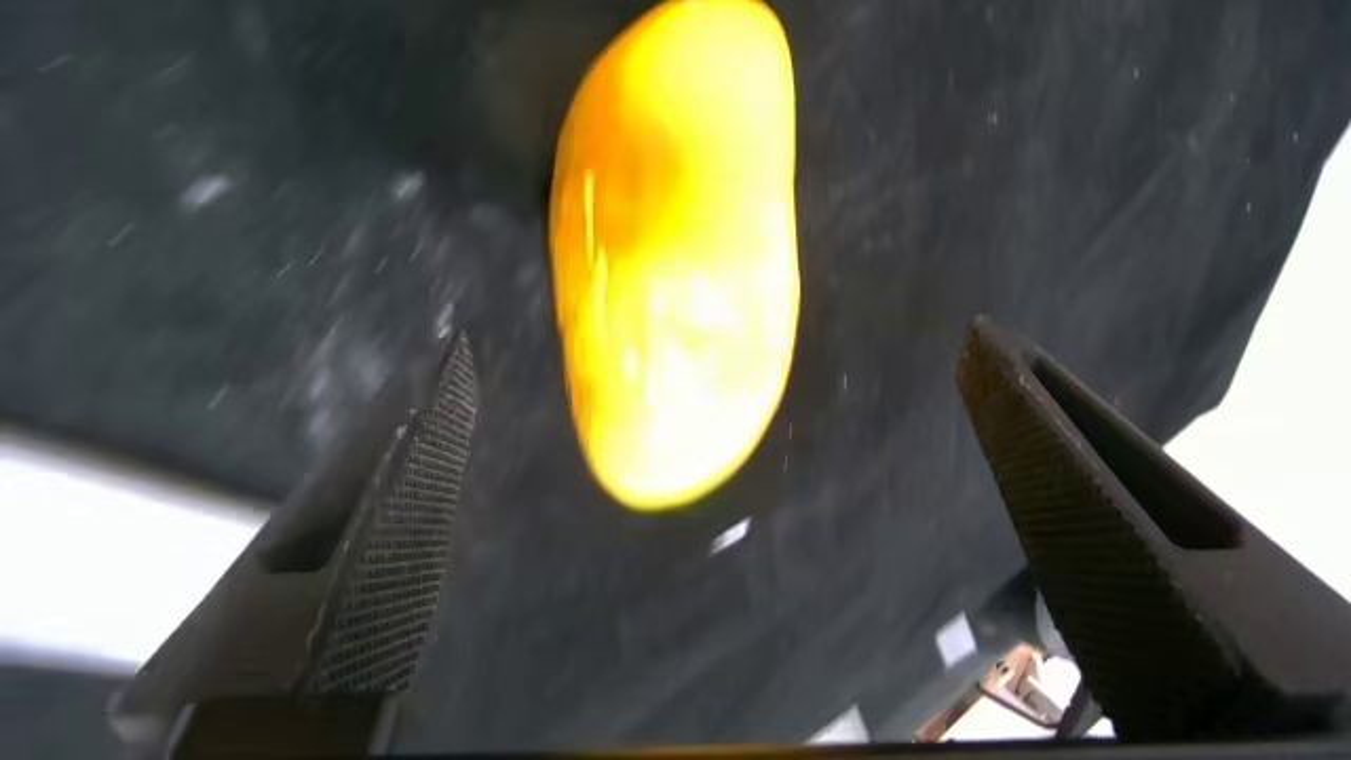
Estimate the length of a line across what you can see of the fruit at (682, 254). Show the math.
Actual size ≈ 5.8 cm
Edges: (552, 258), (797, 252)
Apparent size = √((797 − 552)² + (258 − 252)²) = 245 px
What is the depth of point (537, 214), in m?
0.164
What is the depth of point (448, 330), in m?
0.164
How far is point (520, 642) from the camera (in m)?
0.224
